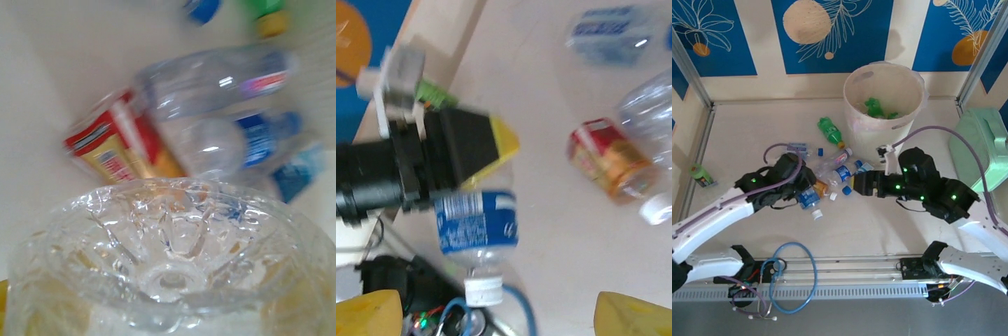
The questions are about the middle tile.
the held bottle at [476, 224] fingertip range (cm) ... 14.8
